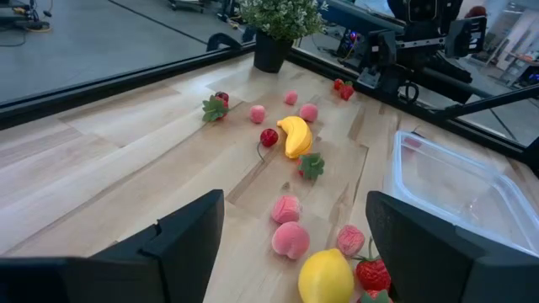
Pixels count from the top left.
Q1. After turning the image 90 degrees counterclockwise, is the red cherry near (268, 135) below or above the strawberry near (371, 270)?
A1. Below

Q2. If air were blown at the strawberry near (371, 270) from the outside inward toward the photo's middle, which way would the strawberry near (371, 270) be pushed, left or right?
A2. Left

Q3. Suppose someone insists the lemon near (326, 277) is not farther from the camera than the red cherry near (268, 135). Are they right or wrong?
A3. Right

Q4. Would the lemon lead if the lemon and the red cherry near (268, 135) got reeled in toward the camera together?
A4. Yes

